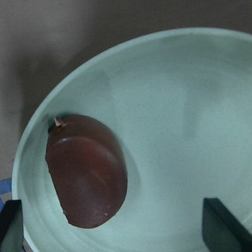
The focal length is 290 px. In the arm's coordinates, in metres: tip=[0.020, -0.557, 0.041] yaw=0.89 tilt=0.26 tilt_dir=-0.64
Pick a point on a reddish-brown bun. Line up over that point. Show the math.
Reddish-brown bun: pixel (86, 179)
Spot straight below the gripper: (110, 205)
Offset right in the picture: about -0.013 m
Offset up in the picture: about 0.018 m
Picture right, in the arm's axes = (cos(yaw), sin(yaw)) = (cos(0.89), sin(0.89)) = (0.629, 0.777)
Picture up, in the arm's axes = (-sin(yaw), cos(yaw)) = (-0.777, 0.629)
Move = offset right * picture right + offset up * picture up = -0.013 * (0.629, 0.777) + 0.018 * (-0.777, 0.629) = (-0.022, 0.001) m
Target = tip + move = (0.020, -0.557) + (-0.022, 0.001) = (-0.002, -0.556) m
Length of the move = sqrt((-0.022)^2 + 0.001^2) = 0.022 m
Lined up before moving (within 0.02 m)? 0.022 >= 0.02, so no
